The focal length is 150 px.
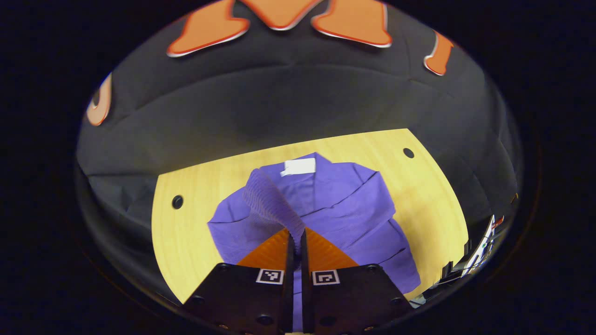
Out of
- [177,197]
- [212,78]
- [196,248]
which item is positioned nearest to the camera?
[212,78]

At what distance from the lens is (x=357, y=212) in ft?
1.168

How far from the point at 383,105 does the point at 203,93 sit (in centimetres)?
47.7

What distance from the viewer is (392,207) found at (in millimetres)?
344

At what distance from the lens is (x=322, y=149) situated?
1.620ft

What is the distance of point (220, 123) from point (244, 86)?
0.413 ft

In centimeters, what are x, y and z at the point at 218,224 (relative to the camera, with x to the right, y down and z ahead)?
(-21.6, 16.4, 33.8)

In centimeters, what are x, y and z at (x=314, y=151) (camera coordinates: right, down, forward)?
(5.4, -6.9, 48.2)

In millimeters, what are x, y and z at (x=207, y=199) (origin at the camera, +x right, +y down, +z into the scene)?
(-281, 101, 393)

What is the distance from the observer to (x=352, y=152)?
49.0 centimetres

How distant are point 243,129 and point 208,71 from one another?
8.10 inches

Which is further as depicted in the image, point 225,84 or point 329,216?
point 329,216

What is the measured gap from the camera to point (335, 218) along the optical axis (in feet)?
1.155

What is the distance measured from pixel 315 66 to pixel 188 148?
40.8cm

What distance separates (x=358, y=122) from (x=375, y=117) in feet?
0.226

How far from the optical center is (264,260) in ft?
0.274

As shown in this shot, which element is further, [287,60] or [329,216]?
[329,216]

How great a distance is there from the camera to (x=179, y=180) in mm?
420

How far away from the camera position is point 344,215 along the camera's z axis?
1.167ft

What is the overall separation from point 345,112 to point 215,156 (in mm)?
435

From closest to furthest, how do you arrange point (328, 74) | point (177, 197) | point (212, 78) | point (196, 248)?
point (212, 78) < point (328, 74) < point (196, 248) < point (177, 197)

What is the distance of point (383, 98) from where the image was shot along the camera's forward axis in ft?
1.082

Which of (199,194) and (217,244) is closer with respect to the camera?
(217,244)
